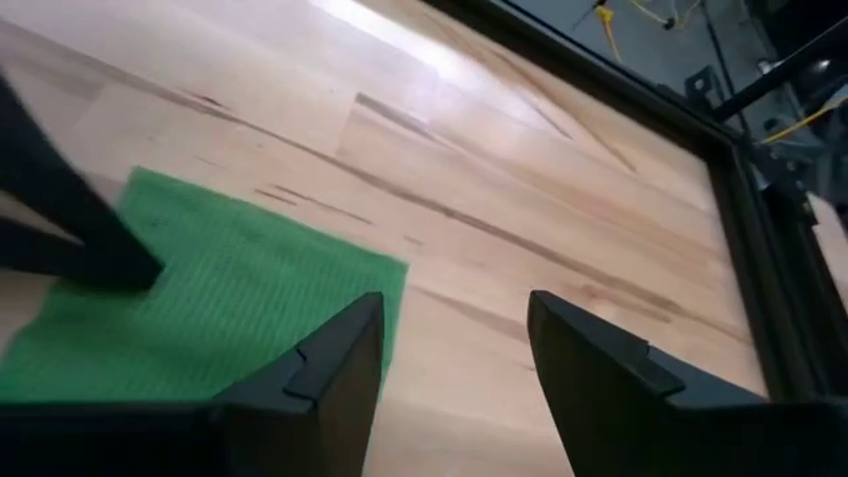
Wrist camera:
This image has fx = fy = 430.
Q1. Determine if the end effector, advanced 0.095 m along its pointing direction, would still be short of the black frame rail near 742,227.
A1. yes

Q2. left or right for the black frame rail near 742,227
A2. Right, no doubt.

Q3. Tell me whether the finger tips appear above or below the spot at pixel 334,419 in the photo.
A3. In the photo, the finger tips are above the spot at pixel 334,419.

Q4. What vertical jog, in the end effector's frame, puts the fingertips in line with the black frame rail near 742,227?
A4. Move the gripper 0.047 m down.

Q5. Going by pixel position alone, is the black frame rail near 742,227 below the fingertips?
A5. No.

